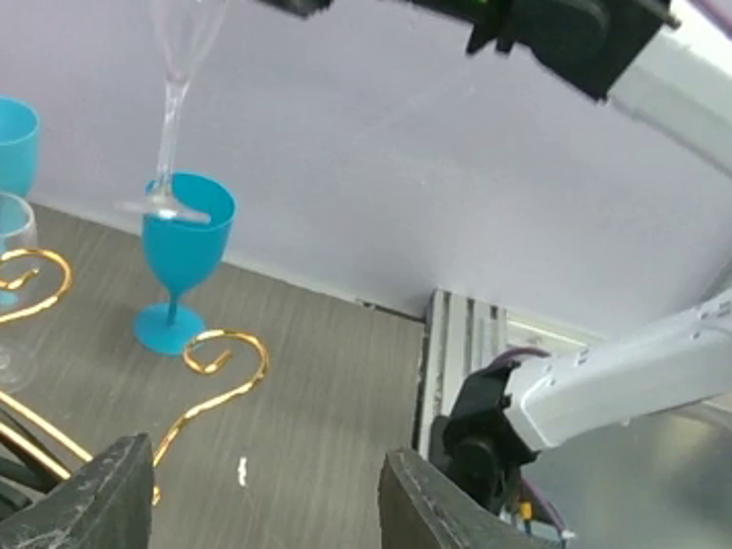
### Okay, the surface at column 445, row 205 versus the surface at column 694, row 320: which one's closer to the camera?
the surface at column 694, row 320

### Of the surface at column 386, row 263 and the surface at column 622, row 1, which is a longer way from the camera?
the surface at column 386, row 263

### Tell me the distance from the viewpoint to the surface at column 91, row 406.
70.8cm

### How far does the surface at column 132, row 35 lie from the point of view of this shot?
84.5cm

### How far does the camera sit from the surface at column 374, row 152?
89.5cm

